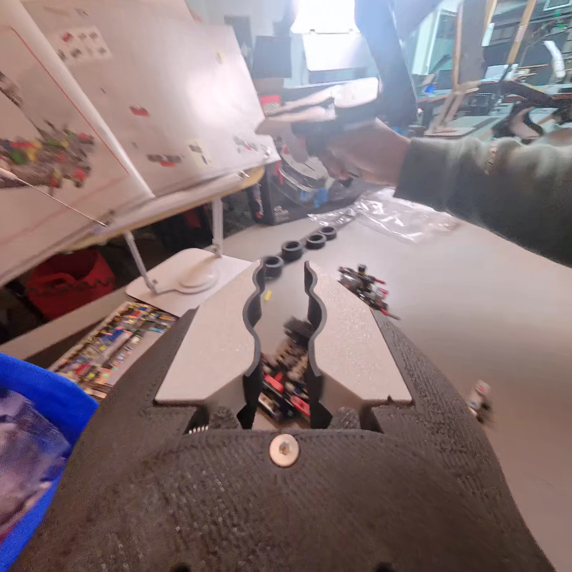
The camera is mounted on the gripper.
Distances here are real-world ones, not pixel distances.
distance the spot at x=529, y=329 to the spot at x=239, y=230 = 55.6 cm
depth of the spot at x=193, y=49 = 32.2 cm
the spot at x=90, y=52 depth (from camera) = 24.8 cm
